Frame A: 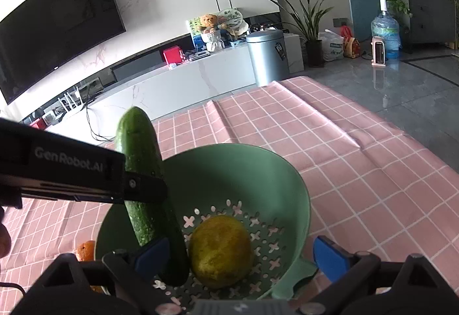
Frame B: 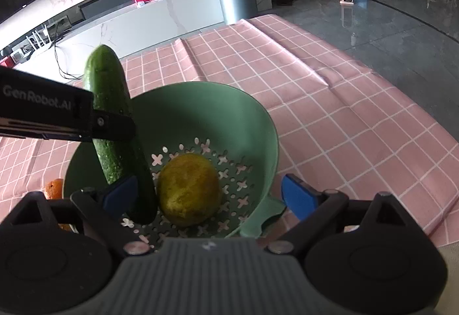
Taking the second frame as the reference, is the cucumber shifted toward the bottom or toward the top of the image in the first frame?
toward the bottom

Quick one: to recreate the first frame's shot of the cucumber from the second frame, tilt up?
yes

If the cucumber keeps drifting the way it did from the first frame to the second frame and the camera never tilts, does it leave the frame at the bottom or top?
top

